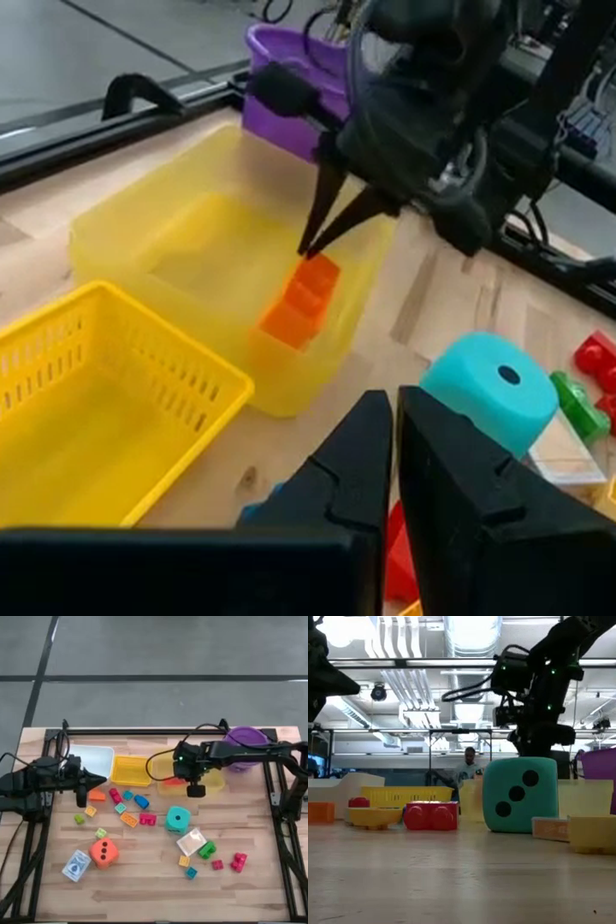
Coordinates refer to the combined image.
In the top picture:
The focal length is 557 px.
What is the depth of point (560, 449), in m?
0.438
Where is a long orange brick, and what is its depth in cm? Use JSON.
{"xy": [300, 303], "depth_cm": 39.0}
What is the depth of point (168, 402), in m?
0.333
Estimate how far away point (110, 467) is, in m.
0.301
